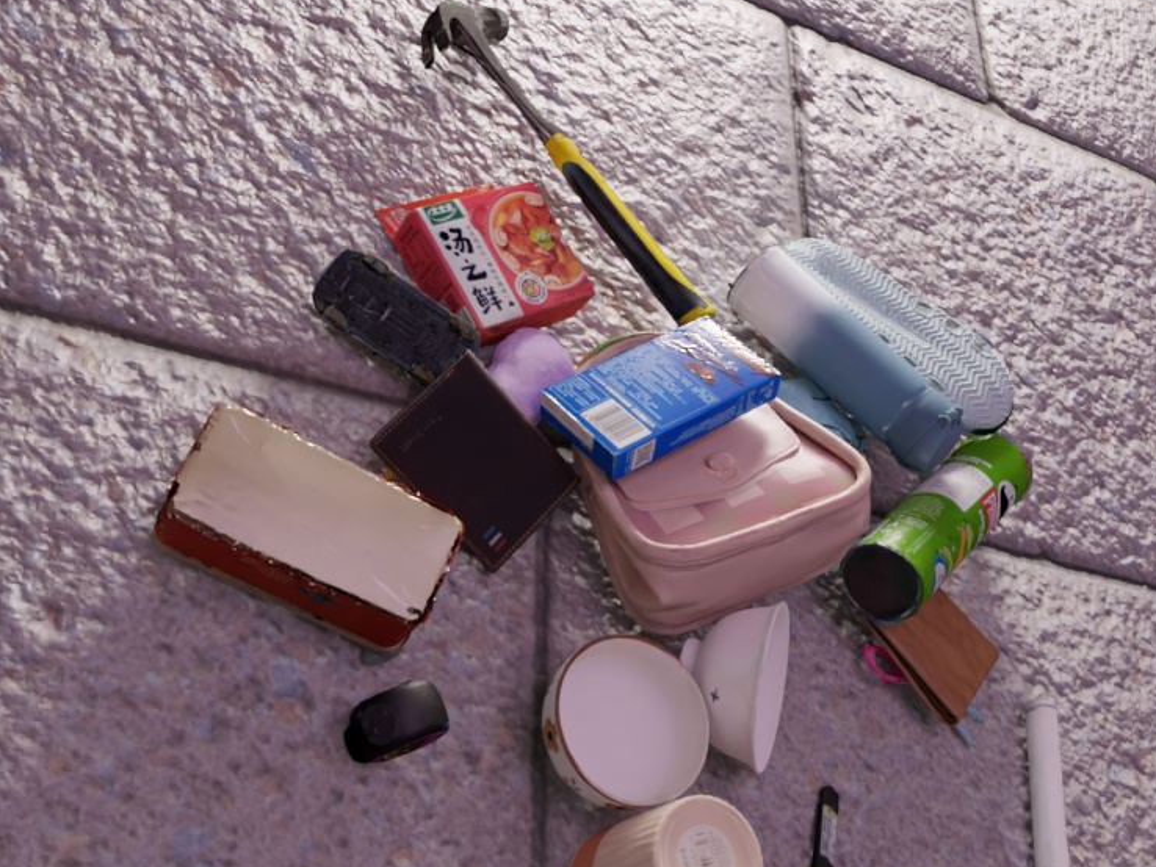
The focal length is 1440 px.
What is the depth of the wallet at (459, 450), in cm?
97.3
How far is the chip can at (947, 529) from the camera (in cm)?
115.5
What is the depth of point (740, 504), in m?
1.001
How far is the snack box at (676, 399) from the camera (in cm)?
102.3
